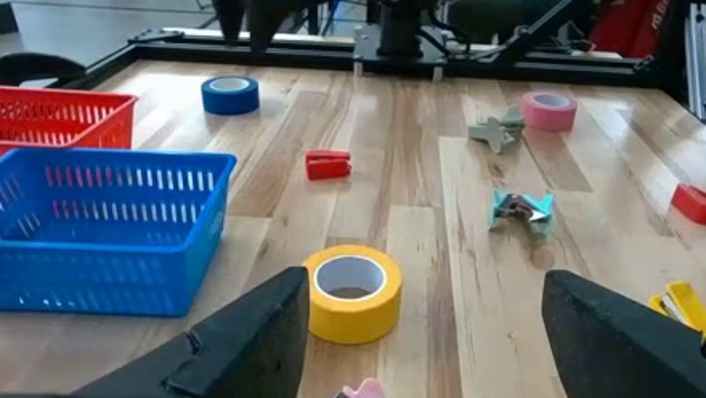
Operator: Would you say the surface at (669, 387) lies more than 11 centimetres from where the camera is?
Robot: No.
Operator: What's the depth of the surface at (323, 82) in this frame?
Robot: 69.8 centimetres.
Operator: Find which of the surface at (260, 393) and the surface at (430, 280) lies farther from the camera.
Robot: The surface at (430, 280).
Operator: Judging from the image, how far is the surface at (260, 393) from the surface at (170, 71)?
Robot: 72.0 centimetres.
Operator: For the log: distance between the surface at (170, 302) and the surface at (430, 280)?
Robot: 16.2 centimetres.
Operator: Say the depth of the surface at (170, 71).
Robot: 72.6 centimetres.
